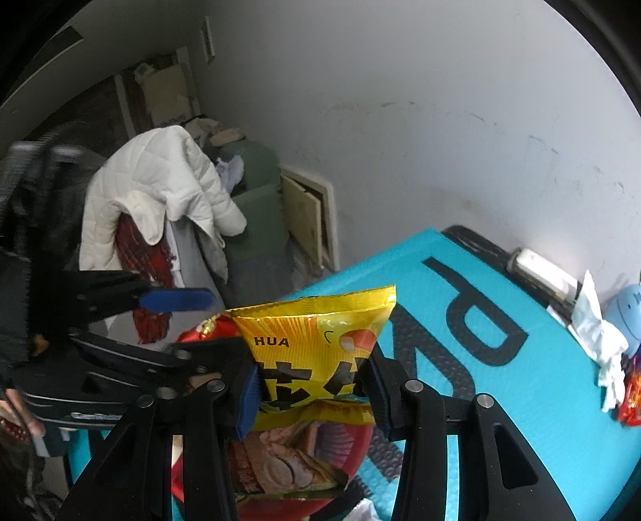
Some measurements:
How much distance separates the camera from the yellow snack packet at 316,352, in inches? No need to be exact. ~4 inches
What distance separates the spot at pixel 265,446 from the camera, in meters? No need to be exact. ~0.10 meters
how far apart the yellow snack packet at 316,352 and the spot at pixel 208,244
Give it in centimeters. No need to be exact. ~62 centimeters
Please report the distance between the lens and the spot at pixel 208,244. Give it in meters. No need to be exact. ~0.62 meters
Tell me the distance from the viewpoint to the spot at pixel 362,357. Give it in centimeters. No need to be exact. ~9 centimeters
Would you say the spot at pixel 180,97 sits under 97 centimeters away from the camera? No
